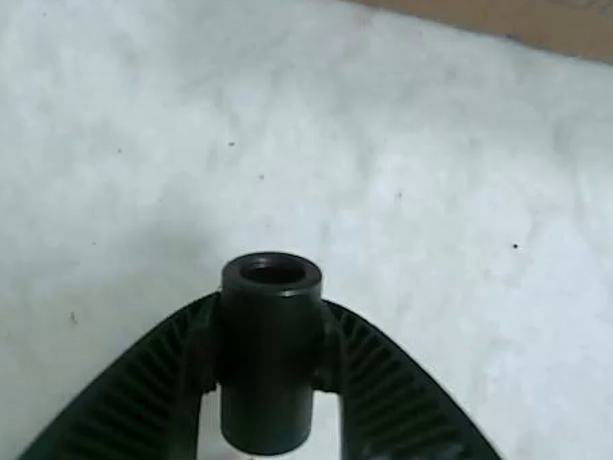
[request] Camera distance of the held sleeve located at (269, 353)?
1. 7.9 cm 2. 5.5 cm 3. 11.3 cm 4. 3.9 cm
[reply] 3
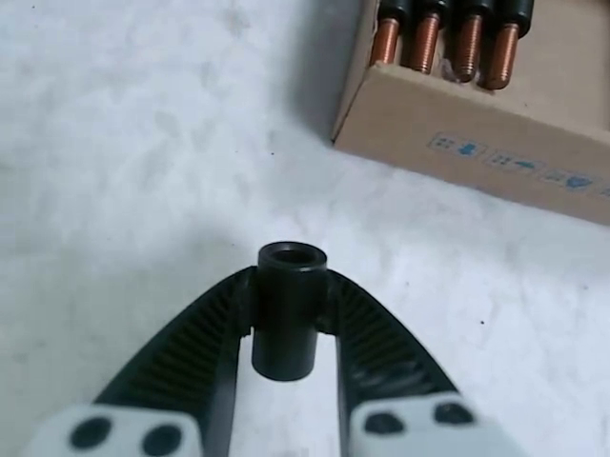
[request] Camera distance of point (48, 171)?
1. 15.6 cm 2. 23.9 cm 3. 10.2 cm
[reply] 1
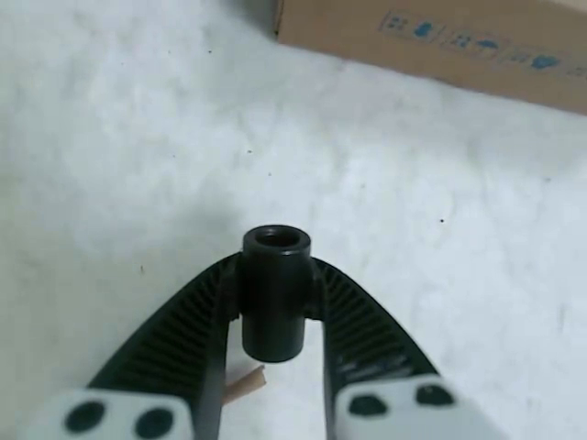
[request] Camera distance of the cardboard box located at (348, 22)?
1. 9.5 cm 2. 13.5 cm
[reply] 2
